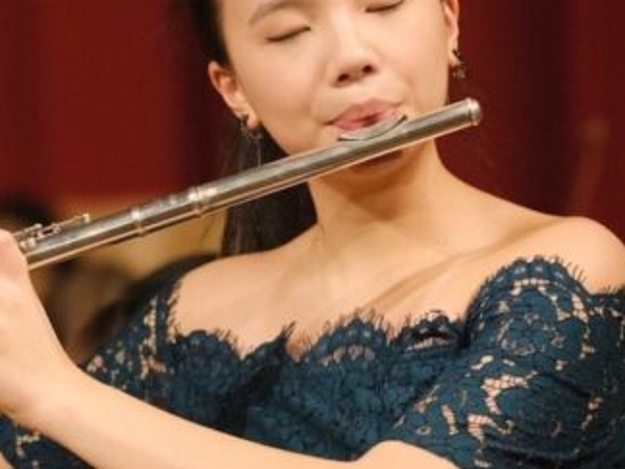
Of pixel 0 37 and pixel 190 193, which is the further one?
pixel 0 37

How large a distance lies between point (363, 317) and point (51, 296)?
3.81 metres

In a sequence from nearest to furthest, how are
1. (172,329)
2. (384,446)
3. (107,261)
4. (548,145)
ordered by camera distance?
(384,446), (172,329), (107,261), (548,145)

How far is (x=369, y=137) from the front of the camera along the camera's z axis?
3170mm

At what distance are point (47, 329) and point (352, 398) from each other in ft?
1.08

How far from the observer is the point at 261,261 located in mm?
3705

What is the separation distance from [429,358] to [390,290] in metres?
0.17

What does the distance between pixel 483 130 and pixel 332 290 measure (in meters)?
0.50

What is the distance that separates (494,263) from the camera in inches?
124

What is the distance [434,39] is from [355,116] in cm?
10

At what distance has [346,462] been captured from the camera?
3.05 metres

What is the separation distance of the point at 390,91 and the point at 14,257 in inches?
14.4

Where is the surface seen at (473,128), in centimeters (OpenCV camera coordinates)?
(14, -9, 346)

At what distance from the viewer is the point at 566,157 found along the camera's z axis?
9067mm

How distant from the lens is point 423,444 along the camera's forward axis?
291 centimetres

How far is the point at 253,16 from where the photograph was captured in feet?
10.8

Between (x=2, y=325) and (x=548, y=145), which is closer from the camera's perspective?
(x=2, y=325)

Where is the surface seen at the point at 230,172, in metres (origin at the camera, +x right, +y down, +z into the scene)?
(-0.08, -0.06, 3.86)

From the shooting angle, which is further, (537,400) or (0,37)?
(0,37)

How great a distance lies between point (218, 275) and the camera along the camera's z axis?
3726mm

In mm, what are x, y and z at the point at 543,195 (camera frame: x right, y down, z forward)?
(512, -86, 8737)

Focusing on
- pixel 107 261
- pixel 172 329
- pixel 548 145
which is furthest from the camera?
pixel 548 145

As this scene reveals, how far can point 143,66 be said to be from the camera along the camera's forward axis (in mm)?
9459
